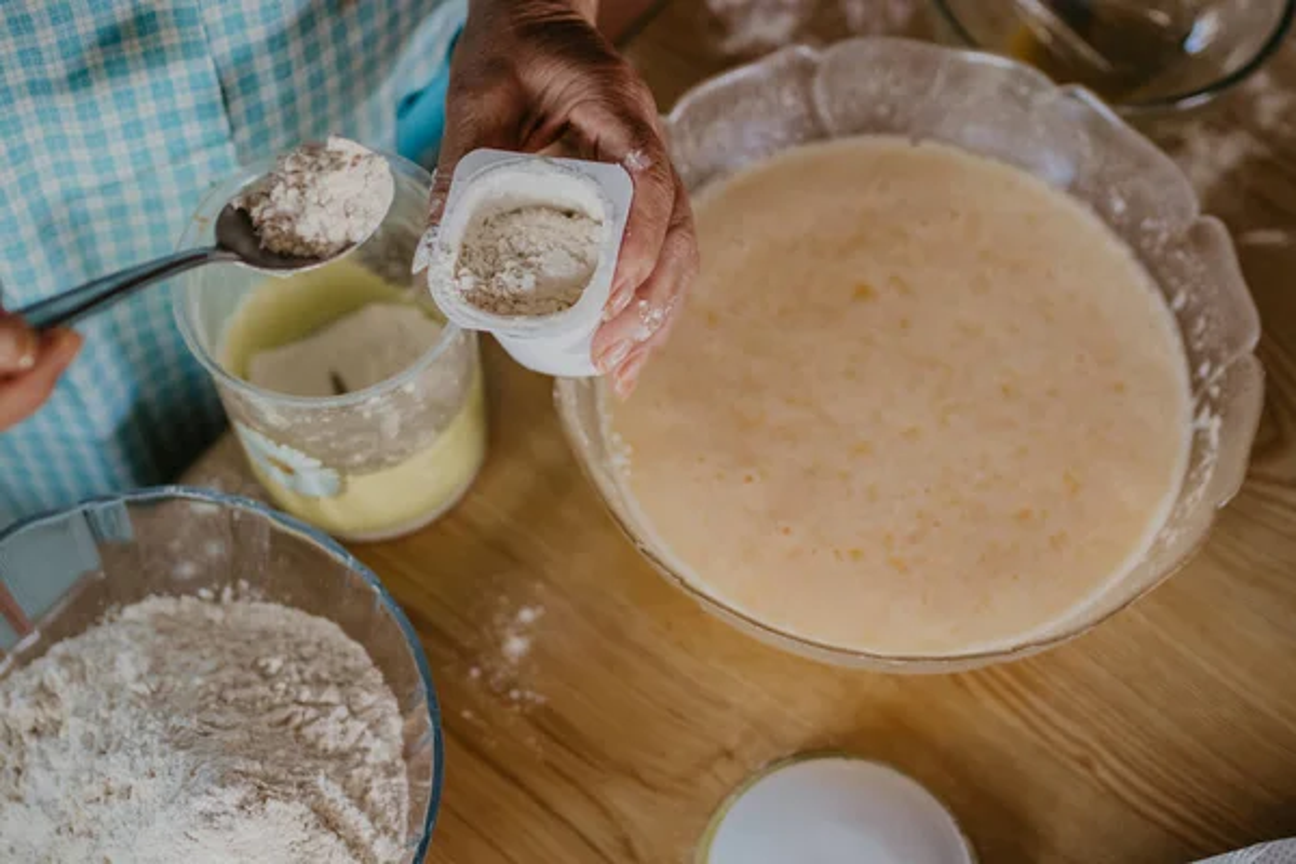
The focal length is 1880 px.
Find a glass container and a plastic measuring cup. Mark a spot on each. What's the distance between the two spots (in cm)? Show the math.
Glass container: at (1022, 143), depth ≈ 73.7 cm
Plastic measuring cup: at (515, 193), depth ≈ 55.8 cm
Difference in the image plane ≈ 19.1 cm
Depth difference = 73.7 − 55.8 = 17.9 cm
Distance = √(difference in the image plane² + depth difference²) = √(19.1² + 17.9²) = 26.2 cm
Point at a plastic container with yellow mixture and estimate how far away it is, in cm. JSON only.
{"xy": [340, 422], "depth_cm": 58.8}
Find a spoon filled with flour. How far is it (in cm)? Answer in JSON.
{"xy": [260, 227], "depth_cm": 58.0}
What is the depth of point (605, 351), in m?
0.56
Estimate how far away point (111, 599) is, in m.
0.62
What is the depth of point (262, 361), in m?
0.63
